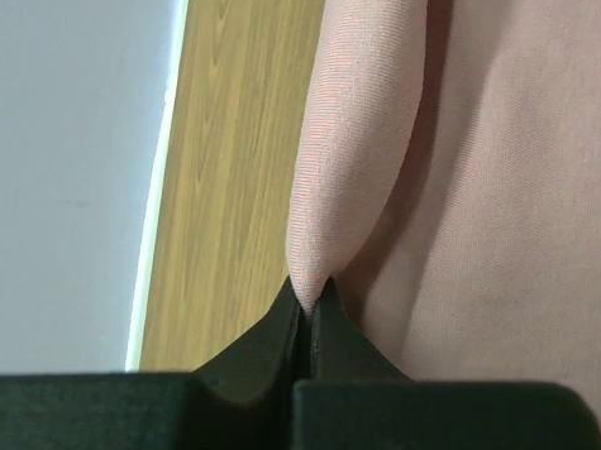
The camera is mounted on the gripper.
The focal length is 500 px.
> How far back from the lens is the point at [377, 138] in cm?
13 centimeters from the camera.
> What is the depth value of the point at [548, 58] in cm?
Depth: 14 centimeters.
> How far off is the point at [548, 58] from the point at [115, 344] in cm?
Around 47 centimeters, point to point.
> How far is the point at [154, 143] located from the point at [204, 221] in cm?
Roughly 13 centimeters in a straight line.
